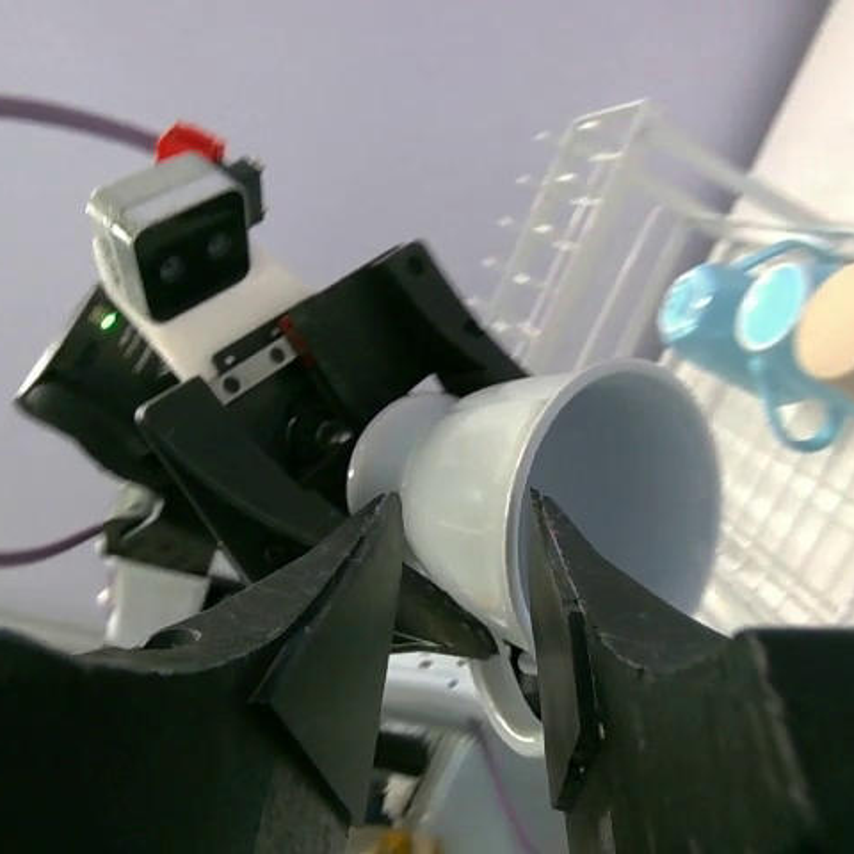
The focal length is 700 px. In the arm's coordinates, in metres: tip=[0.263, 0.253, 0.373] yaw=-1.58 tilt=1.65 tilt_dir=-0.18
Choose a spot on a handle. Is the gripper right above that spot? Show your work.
Handle: at (815, 443)
Going straight down, the gripper lands at: (500, 522)
Gap right in the image ≈ -0.080 m (measured parallel to the ground, though from here the point appears right of the landing spot)
Gap up in the image ≈ 0.251 m
Image right, in the arm's axes = (cos(yaw), sin(yaw)) = (cos(-1.58), sin(-1.58)) = (-0.009, -1.000)
Image up, in the arm's axes = (-sin(yaw), cos(yaw)) = (1.000, -0.009)
Move = gap right · image right + gap up · image up = -0.080 · (-0.009, -1.000) + 0.251 · (1.000, -0.009) = (0.252, 0.078) m
Target = tip + move = (0.263, 0.253) + (0.252, 0.078) = (0.515, 0.331) m
Length of the move = √(0.252² + 0.078²) = 0.264 m
Lined up (within 0.02 m)? 0.264 ≥ 0.02, so no
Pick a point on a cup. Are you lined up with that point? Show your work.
Cup: at (609, 436)
Going straight down, the gripper lands at: (500, 522)
Gap right in the image ≈ 0.003 m
Gap up in the image ≈ 0.044 m
Image right, in the arm's axes = (cos(yaw), sin(yaw)) = (cos(-1.58), sin(-1.58)) = (-0.009, -1.000)
Image up, in the arm's axes = (-sin(yaw), cos(yaw)) = (1.000, -0.009)
Move = gap right · image right + gap up · image up = 0.003 · (-0.009, -1.000) + 0.044 · (1.000, -0.009) = (0.044, -0.003) m
Target = tip + move = (0.263, 0.253) + (0.044, -0.003) = (0.307, 0.250) m
Length of the move = √(0.044² + (-0.003)²) = 0.044 m
Lined up (within 0.02 m)? 0.044 ≥ 0.02, so no
